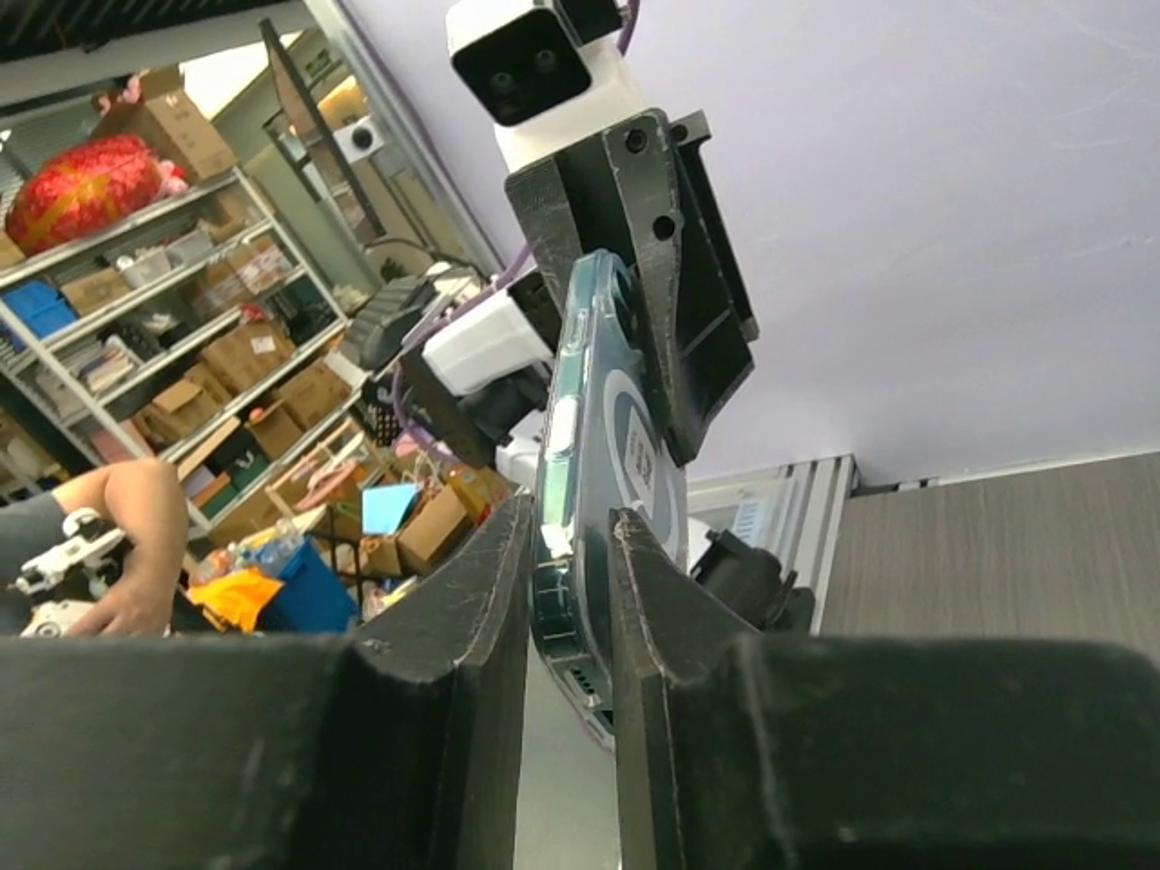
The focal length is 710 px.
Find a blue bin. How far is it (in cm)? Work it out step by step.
Position in the image: (46, 312)
Opposite edges: (23, 321), (56, 292)
Size in pixels = √((56 - 23)² + (321 - 292)²) = 44 px
Actual size ≈ 17.9 cm
Distance = focal length · actual size / size in pixels = 710 · 17.9 / 44 = 288.8 cm
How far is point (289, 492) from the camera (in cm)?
327.0
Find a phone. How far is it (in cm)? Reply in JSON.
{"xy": [606, 461], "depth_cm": 16.5}
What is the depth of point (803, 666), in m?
0.033
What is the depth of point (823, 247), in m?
0.697
